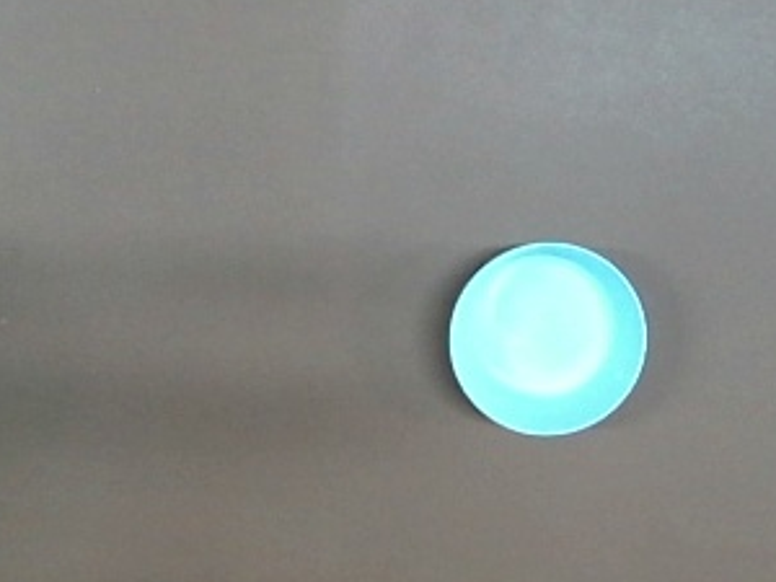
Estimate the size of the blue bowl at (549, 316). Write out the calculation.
Real size ≈ 12.2 cm
Edges: (451, 340), (645, 340)
Size in the image = 645 - 451 = 194 px
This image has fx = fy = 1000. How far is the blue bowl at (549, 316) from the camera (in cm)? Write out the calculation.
Depth = focal length · real size / size in the image = 1000 · 12.2 / 194 = 62.9 cm
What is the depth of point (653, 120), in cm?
63.4
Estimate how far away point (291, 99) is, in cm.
63.6
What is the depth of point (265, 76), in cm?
63.4
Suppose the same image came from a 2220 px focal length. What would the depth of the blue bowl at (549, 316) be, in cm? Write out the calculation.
Depth = focal length · real size / size in the image = 2220 · 12.2 / 194 = 139.6 cm
